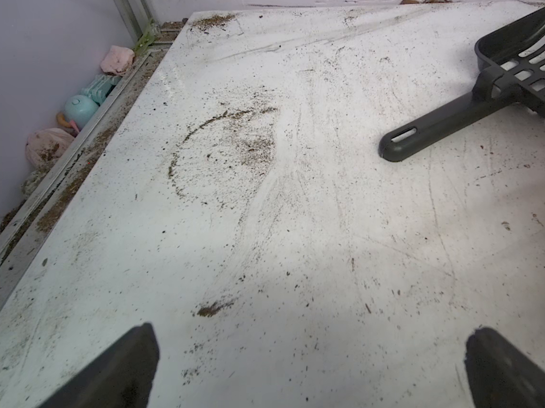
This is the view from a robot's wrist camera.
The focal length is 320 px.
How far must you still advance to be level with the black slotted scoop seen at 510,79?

183 millimeters.

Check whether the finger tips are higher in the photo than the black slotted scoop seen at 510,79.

No.

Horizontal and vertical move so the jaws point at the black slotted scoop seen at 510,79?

Right 148 millimeters and up 31 millimeters.

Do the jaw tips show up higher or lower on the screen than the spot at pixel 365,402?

Higher.

